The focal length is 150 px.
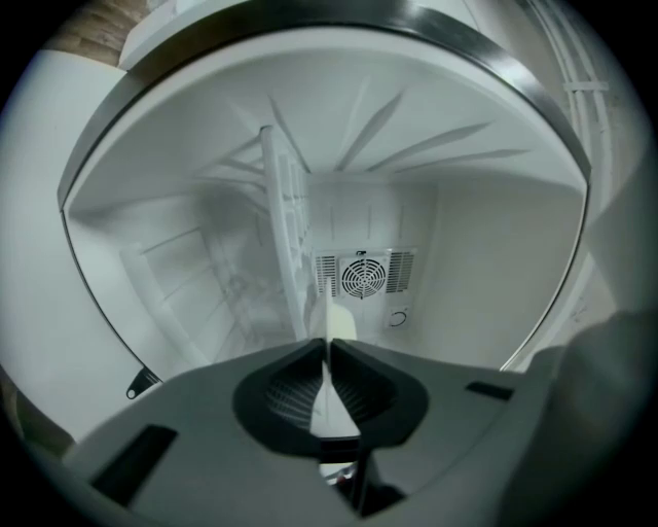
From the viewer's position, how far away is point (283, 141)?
0.067 m

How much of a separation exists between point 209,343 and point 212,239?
16.3 centimetres

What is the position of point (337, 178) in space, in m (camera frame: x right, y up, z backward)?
(0.012, 0.120, -0.207)

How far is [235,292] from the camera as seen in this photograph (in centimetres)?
27.1

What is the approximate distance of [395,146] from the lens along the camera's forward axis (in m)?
0.083

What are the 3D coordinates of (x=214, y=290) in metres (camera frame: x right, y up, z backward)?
(-0.186, -0.047, -0.216)

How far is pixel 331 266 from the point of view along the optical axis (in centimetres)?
27.2

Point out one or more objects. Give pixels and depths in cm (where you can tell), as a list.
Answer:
- plate (341, 321)
- fan grille (363, 276): 27.4 cm
- shelf (286, 232): 7.5 cm

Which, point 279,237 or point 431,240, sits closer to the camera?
point 279,237

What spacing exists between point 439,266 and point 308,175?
264 millimetres

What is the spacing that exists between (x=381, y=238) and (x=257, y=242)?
0.690 feet

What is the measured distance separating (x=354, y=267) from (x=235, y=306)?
23.8 cm

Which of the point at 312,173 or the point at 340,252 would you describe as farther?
the point at 340,252

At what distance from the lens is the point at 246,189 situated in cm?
21.1

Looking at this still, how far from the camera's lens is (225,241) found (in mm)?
238

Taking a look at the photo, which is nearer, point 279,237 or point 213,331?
point 279,237

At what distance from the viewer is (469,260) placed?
0.583ft

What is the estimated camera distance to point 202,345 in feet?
0.556
